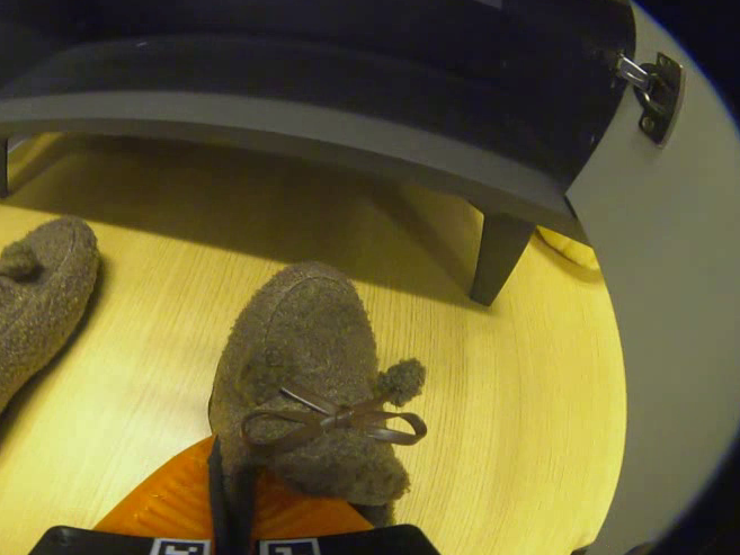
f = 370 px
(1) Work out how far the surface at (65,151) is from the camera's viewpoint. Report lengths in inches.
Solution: 11.1 inches
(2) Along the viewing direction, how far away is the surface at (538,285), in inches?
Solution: 13.7 inches
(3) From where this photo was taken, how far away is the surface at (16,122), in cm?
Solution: 13.2 centimetres
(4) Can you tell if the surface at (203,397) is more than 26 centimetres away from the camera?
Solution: no
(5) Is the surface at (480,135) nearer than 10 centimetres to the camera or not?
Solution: no
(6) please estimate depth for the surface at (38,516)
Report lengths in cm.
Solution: 9.1 centimetres
